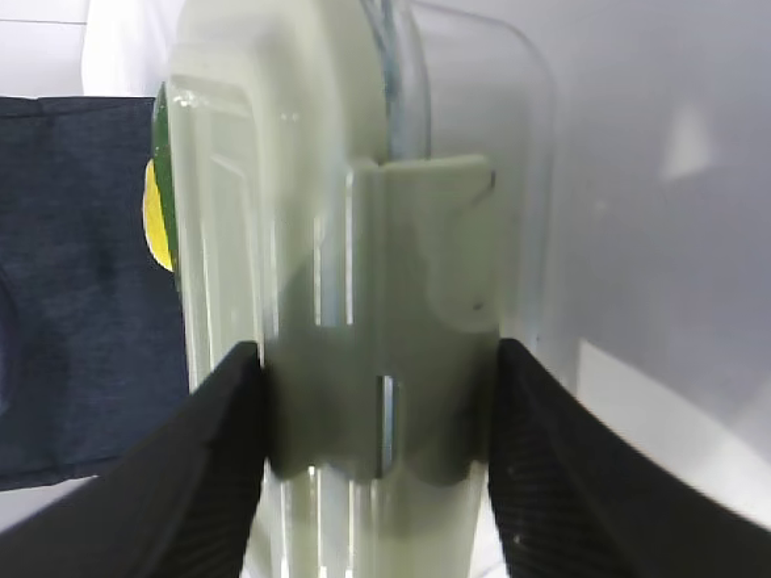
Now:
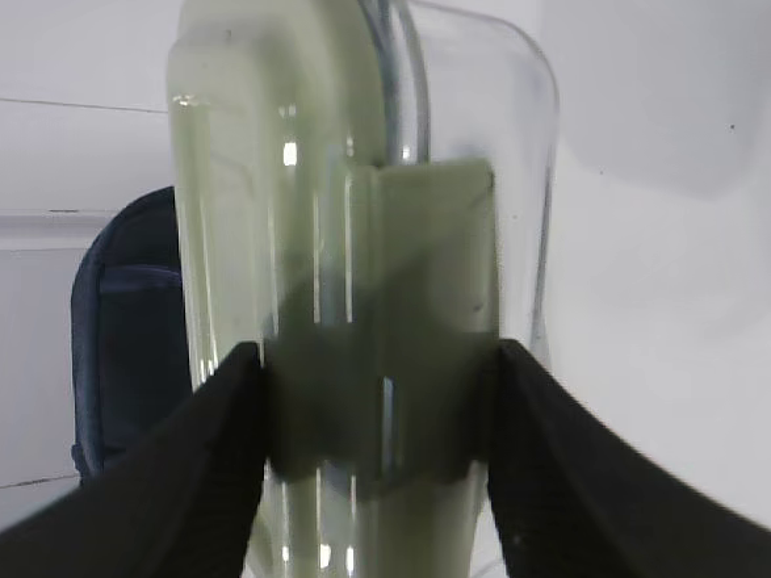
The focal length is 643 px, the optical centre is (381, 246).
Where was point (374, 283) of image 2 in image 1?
moved
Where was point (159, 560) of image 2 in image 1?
on the gripper
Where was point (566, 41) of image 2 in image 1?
out of view
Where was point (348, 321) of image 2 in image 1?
moved
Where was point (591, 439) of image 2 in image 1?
on the gripper
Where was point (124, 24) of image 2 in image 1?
out of view
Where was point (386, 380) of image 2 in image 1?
moved
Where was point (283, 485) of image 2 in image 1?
moved
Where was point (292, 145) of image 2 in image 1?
moved
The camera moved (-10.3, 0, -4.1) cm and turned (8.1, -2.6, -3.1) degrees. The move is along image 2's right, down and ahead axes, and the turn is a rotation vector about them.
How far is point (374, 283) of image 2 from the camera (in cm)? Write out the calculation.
Same point in image 1: it moved, so can't triangulate
Depth ~ 9.5 cm
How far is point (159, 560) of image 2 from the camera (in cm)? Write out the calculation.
Same point in image 1: it moves with the camera, so can't triangulate
Depth ~ 6.0 cm
